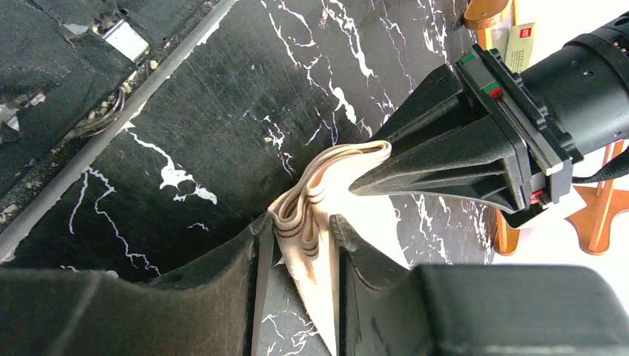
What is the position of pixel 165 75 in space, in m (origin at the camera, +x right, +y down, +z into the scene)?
(-0.052, -0.036, 0.110)

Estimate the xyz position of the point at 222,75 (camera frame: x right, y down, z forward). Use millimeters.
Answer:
(-37, -42, 127)

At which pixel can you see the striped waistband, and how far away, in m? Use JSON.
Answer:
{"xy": [325, 167], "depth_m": 0.161}

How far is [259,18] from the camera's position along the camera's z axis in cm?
13.8

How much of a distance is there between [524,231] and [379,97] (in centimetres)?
60.9

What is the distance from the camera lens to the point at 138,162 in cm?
10.6

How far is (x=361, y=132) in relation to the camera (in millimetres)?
211

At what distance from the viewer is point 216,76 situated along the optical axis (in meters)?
0.125

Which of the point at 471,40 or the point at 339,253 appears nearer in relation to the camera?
the point at 339,253

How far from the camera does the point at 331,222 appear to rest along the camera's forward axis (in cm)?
13.2

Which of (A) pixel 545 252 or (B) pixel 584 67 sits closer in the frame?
(B) pixel 584 67

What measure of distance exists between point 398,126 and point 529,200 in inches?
3.93

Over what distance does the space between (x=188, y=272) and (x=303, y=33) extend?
12.8 centimetres

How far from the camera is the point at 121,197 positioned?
0.338ft

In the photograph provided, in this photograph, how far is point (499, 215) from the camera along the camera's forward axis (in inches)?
21.80

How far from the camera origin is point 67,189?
0.300 feet

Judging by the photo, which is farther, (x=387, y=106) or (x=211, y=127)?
(x=387, y=106)

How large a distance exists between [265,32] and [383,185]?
96 mm
